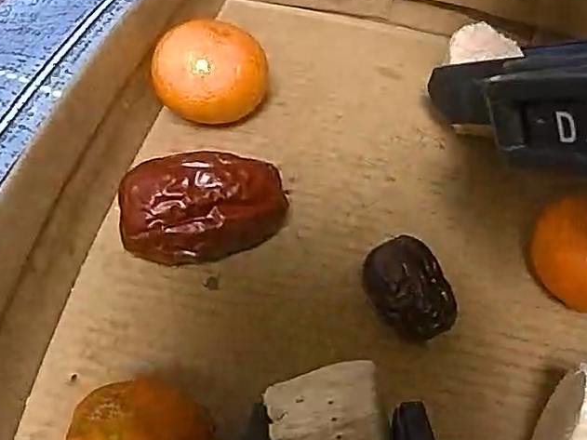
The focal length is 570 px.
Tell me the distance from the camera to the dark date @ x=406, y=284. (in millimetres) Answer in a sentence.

Looking through the camera, the dark date @ x=406, y=284 is about 136mm away.

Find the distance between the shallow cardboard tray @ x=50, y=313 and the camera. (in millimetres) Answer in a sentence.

The shallow cardboard tray @ x=50, y=313 has a depth from the camera of 135mm.

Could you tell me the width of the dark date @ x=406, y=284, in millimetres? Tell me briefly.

The dark date @ x=406, y=284 is roughly 19mm across.

